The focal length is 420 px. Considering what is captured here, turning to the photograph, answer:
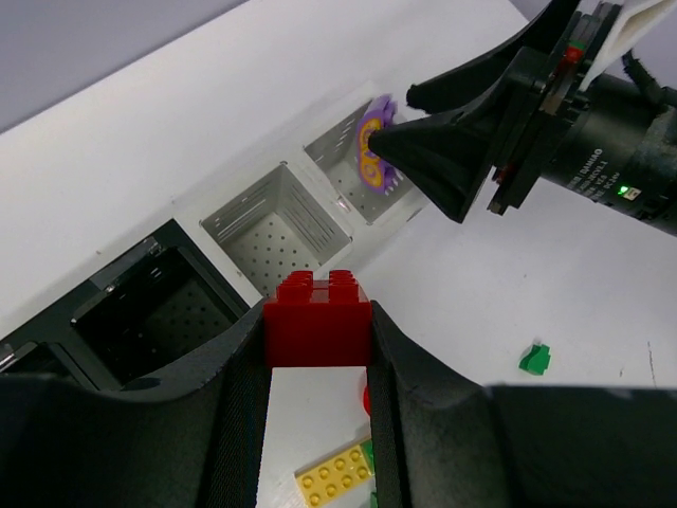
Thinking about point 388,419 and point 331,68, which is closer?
point 388,419

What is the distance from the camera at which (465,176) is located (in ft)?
0.757

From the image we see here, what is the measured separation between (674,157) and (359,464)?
331 mm

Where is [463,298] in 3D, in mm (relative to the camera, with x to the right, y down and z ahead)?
(138, 46, 449)

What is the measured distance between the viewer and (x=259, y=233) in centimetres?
39.1

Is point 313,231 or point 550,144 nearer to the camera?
point 550,144

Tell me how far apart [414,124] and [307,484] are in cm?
31.5

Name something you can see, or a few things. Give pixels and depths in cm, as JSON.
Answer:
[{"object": "purple brick", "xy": [367, 169], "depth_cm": 29.5}, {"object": "white bin", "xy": [277, 224], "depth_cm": 39.6}, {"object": "red brick", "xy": [318, 315], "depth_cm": 12.1}, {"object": "black bin", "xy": [149, 311], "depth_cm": 35.4}]

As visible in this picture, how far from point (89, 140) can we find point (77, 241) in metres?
0.103

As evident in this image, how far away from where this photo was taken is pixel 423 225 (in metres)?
0.458

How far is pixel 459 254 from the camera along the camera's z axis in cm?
46.0

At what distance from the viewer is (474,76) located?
0.827 ft

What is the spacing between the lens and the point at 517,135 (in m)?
0.186

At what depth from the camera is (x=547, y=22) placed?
0.687 ft

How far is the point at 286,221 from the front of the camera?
0.393m

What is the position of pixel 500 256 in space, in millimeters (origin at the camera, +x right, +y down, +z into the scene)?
(187, 0, 471)

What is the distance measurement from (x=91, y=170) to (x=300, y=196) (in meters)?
0.225

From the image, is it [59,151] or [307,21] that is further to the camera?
[307,21]
